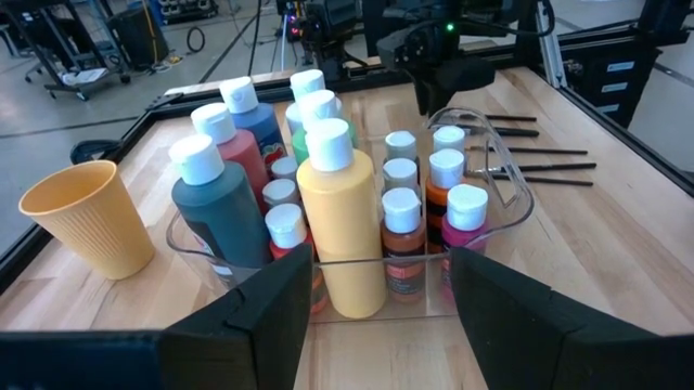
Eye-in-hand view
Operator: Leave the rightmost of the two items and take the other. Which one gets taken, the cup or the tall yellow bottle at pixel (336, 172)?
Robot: the cup
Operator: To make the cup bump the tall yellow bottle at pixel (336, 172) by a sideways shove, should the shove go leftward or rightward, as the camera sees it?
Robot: rightward
